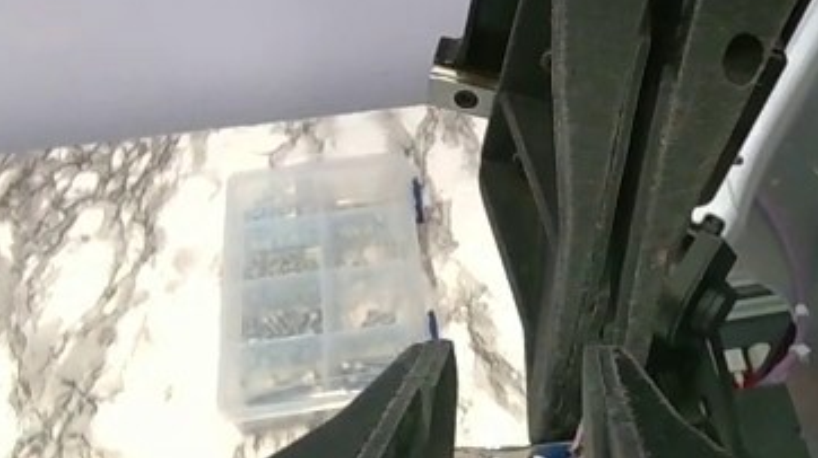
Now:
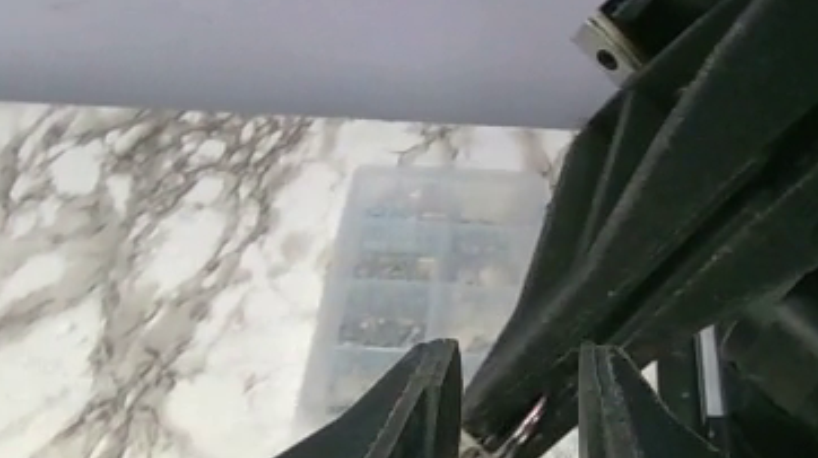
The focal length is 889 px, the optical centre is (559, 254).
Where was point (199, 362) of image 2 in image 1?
[117, 383]
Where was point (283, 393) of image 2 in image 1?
[201, 396]
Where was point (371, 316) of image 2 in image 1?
[270, 311]
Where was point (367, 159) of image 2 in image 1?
[238, 165]
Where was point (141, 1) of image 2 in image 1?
out of view
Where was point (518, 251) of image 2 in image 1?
[394, 227]
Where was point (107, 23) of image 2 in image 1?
out of view
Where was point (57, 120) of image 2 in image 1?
out of view
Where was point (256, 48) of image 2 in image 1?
[109, 77]
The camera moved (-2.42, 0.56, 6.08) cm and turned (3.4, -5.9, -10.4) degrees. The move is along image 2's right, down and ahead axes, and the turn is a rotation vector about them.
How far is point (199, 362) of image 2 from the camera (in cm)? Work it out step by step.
In image 1: (117, 383)
Lens distortion: small
With the camera's turn undone = (117, 383) rotated by (-3.4, 5.9, 10.4) degrees = (203, 359)
Parallax in x = 203 − 199 = 4 px, too small to triangulate
Depth by eye ≈ 56.2 cm
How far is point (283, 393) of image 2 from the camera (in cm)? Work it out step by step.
In image 1: (201, 396)
Lens distortion: small
With the camera's turn undone = (201, 396) rotated by (-3.4, 5.9, 10.4) degrees = (277, 387)
Parallax in x = 277 − 283 = -6 px, too small to triangulate
Depth by eye ≈ 55.0 cm
